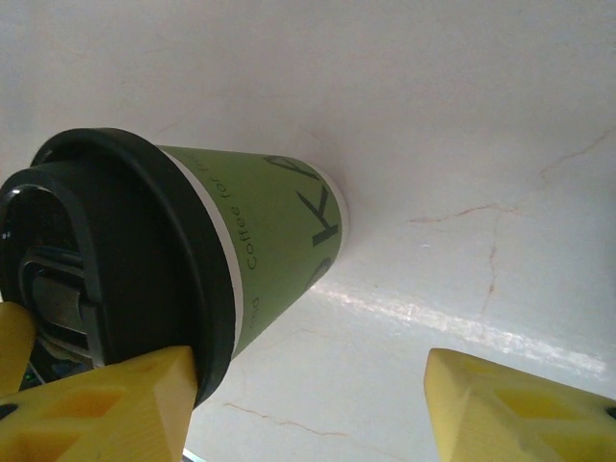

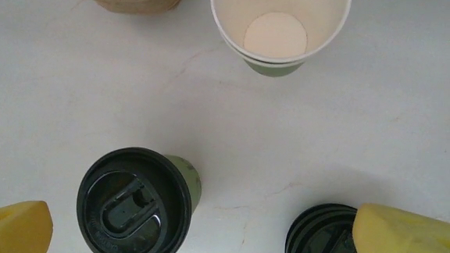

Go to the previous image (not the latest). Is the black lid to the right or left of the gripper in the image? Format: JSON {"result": "left"}
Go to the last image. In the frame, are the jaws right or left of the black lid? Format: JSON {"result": "right"}
